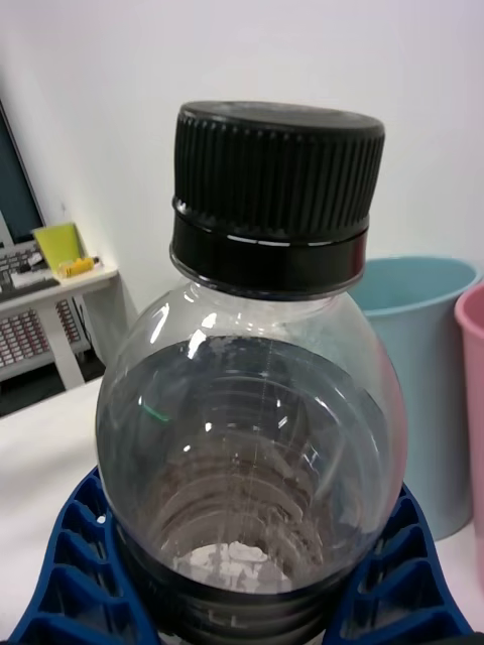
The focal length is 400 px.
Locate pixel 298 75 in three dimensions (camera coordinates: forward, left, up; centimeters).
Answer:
(45.3, -7.0, 28.9)

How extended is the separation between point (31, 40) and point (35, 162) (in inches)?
44.23

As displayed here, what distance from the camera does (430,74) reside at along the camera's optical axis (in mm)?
333

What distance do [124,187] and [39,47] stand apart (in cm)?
74.6

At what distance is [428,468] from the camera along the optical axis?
31.4 cm

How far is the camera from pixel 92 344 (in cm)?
317.5

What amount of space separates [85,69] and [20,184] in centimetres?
241.9

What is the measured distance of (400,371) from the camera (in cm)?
28.4

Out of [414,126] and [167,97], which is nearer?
[414,126]

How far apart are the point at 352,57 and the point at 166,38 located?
0.42m

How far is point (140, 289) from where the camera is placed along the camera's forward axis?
4.539 ft

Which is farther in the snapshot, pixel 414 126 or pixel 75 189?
pixel 75 189

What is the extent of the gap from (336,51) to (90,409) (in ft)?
2.15

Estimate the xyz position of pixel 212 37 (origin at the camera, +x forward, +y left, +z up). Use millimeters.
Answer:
(562, 37, 414)

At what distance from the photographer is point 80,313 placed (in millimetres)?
3239

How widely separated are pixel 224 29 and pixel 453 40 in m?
0.34

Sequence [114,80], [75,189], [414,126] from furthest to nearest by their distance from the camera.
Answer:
1. [75,189]
2. [114,80]
3. [414,126]

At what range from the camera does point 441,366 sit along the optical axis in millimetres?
282

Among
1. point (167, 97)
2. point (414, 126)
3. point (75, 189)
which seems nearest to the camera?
point (414, 126)

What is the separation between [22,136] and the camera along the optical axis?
252.3 cm

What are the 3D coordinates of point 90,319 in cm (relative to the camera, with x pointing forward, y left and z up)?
(281.9, 105.1, 4.0)

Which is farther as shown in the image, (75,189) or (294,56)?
(75,189)

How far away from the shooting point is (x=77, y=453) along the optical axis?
594 millimetres
